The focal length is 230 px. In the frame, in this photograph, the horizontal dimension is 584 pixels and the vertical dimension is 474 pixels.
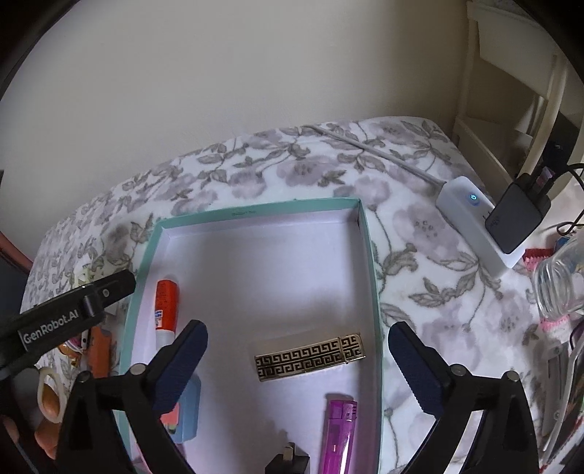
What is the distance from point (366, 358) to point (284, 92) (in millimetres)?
386

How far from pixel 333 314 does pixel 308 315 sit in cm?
2.0

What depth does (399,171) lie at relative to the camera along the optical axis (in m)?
0.247

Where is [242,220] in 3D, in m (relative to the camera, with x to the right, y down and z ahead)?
(-0.056, -0.038, 0.227)

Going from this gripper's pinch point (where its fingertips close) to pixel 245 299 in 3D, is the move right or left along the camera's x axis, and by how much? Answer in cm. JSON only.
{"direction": "left", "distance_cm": 4.6}

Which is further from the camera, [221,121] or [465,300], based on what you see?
[221,121]

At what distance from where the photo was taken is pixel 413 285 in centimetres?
18.0

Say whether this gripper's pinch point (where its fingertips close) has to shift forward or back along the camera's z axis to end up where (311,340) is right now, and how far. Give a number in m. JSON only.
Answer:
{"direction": "forward", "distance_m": 0.042}

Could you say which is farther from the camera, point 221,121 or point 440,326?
point 221,121

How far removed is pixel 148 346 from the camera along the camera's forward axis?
18.8 cm

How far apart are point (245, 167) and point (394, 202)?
0.205 meters

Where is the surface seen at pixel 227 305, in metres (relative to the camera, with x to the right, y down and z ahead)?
(-0.063, 0.044, 0.197)

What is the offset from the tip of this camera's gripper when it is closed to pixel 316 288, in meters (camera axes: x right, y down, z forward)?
(0.017, -0.010, 0.062)

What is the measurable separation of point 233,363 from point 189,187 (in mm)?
255

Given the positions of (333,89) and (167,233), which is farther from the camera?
(333,89)

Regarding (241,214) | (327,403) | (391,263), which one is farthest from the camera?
(241,214)

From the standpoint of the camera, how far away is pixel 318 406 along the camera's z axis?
144mm

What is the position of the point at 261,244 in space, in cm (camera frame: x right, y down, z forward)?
(-3.4, -1.2, 22.2)

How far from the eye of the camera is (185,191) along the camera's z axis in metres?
0.295

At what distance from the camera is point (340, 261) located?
0.654ft

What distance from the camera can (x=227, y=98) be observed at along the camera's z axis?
11.73 inches

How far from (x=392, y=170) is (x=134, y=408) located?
12.10 inches

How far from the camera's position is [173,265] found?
0.756 feet

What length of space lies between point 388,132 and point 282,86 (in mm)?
188

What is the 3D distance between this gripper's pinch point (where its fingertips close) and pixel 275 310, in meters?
0.062

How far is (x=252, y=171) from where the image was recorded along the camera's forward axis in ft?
0.937

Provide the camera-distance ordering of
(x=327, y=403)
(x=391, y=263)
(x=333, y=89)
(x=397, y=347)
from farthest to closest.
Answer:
(x=333, y=89) → (x=391, y=263) → (x=327, y=403) → (x=397, y=347)
